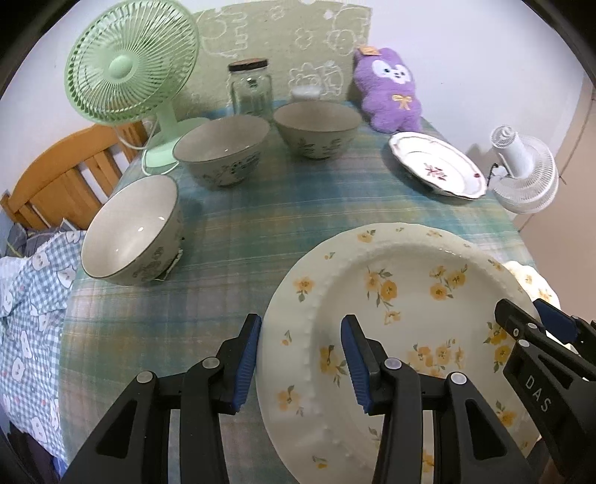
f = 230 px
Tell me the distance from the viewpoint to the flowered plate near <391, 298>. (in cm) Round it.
15

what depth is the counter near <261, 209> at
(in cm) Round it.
27

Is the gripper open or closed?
It is open.

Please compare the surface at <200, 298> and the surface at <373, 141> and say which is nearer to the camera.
surface at <200, 298>

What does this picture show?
Black gripper fingers are over a table with a plaid cloth that holds floral plates, bowls, a glass jar, fans and a purple stuffed toy.

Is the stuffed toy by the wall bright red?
No, the stuffed toy by the wall is purple.

